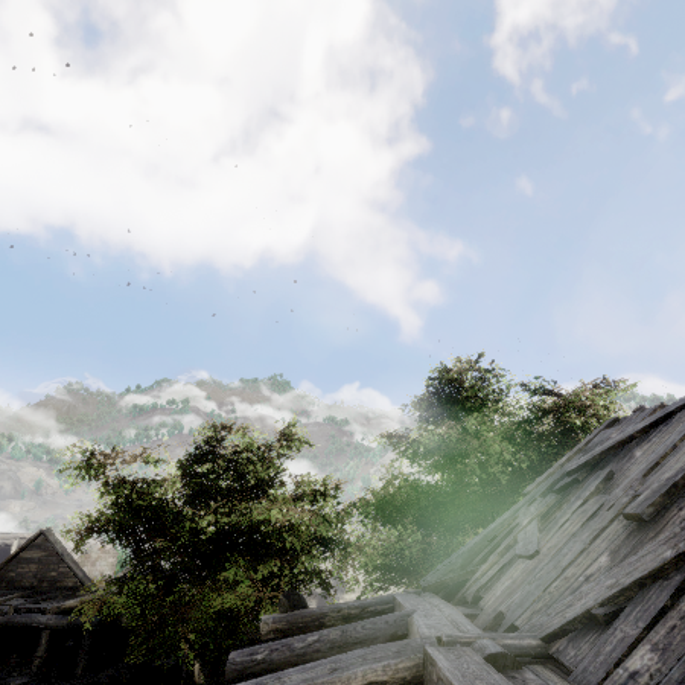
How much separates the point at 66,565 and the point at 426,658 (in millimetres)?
27857

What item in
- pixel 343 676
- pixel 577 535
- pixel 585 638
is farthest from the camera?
pixel 577 535

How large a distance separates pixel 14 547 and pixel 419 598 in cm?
5584

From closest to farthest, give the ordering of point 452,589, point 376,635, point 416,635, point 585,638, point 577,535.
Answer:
1. point 585,638
2. point 416,635
3. point 577,535
4. point 376,635
5. point 452,589

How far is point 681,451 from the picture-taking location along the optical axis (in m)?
5.37

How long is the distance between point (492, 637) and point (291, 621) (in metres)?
4.93

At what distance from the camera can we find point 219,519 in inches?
559

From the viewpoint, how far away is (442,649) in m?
3.88

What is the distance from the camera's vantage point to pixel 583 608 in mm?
3913

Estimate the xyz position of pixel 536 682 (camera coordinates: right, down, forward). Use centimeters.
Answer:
(142, 249, 338)

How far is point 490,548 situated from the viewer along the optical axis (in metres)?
7.93

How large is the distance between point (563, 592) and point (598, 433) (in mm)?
5379

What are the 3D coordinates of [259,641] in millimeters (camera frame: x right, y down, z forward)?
(-3577, 13216, 21166)

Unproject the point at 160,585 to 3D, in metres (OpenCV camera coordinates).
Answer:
(-5.98, 8.13, 16.28)

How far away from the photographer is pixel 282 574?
1378 centimetres

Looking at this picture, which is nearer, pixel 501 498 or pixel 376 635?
pixel 376 635

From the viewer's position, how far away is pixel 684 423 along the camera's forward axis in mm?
6061

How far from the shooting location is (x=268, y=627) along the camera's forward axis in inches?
317

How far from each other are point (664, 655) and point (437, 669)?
152 cm

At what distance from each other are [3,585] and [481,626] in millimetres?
30447

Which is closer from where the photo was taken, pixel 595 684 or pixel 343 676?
pixel 595 684

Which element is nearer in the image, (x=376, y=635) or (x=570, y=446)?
(x=376, y=635)

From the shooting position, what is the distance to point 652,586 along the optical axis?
3.50 m
